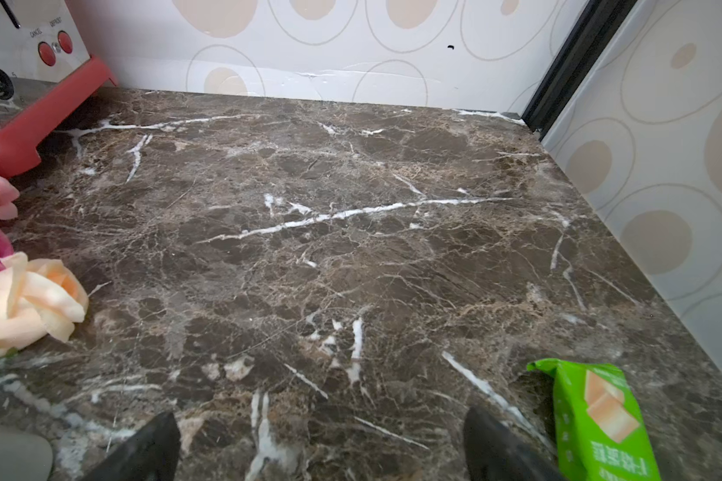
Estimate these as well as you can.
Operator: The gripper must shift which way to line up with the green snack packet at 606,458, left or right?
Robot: Right.
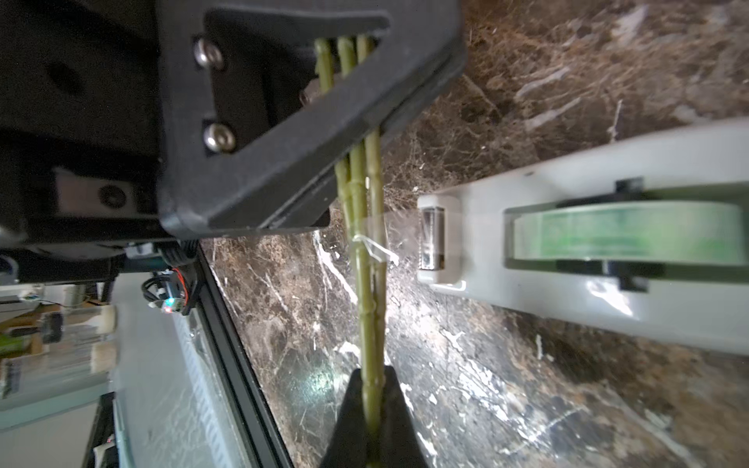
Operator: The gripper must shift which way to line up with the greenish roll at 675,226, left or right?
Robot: Right.
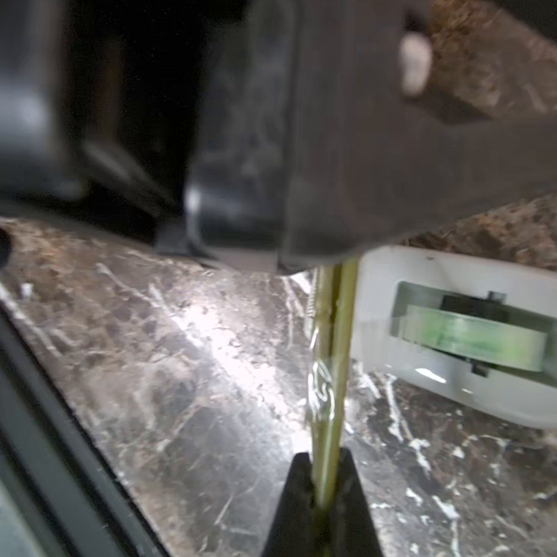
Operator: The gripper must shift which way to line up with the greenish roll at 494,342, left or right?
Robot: Right.
